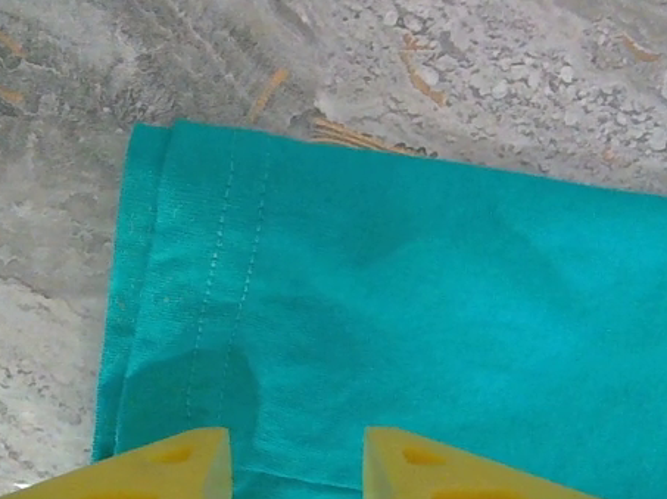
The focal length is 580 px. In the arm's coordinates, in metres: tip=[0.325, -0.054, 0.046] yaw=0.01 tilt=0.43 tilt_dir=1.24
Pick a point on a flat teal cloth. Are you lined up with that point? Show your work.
Flat teal cloth: pixel (473, 287)
Going straight down, the gripper lands at: (277, 406)
Error right in the picture ≈ 0.042 m
Error up in the picture ≈ 0.024 m
Picture right, in the arm's axes = (cos(yaw), sin(yaw)) = (cos(0.01), sin(0.01)) = (1.000, 0.010)
Picture up, in the arm's axes = (-sin(yaw), cos(yaw)) = (-0.010, 1.000)
Move = error right × picture right + error up × picture up = 0.042 × (1.000, 0.010) + 0.024 × (-0.010, 1.000) = (0.042, 0.024) m
Goal = tip + move = (0.325, -0.054) + (0.042, 0.024) = (0.367, -0.030) m
Length of the move = √(0.042² + 0.024²) = 0.048 m
Lined up (within 0.02 m)? 0.048 ≥ 0.02, so no
